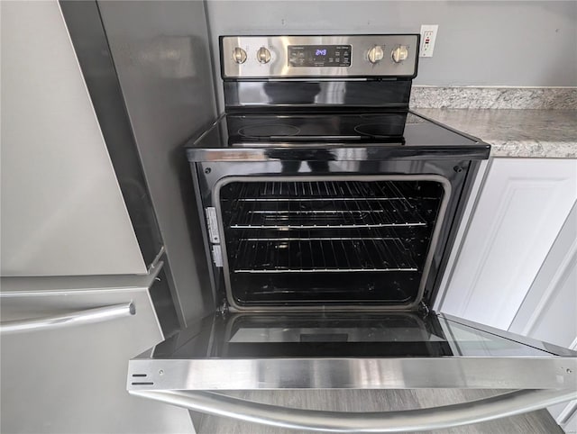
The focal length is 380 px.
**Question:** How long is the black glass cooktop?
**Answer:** 79.9 cm

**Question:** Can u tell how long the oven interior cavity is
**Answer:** 62.3 cm

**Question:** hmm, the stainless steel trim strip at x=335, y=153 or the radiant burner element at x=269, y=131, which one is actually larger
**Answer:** the stainless steel trim strip

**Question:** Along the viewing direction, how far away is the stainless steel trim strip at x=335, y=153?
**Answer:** 85.2 cm

